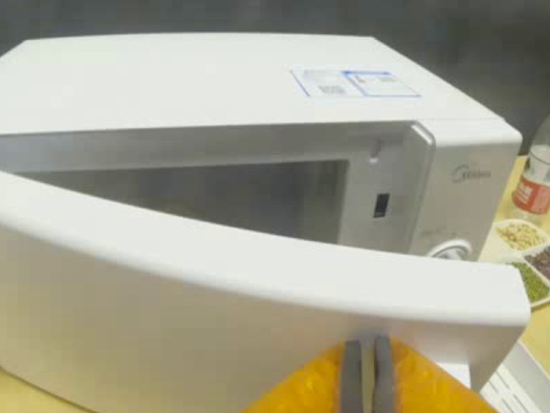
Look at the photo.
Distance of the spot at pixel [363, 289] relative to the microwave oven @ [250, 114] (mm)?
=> 161 mm
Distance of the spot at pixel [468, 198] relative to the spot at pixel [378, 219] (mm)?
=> 72 mm
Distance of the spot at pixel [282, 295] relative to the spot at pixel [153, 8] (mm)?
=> 543 mm
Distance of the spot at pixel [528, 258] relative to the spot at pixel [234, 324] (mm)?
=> 527 mm
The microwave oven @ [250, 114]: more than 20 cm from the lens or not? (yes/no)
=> yes
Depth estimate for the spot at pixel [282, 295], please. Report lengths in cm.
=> 14.4 cm
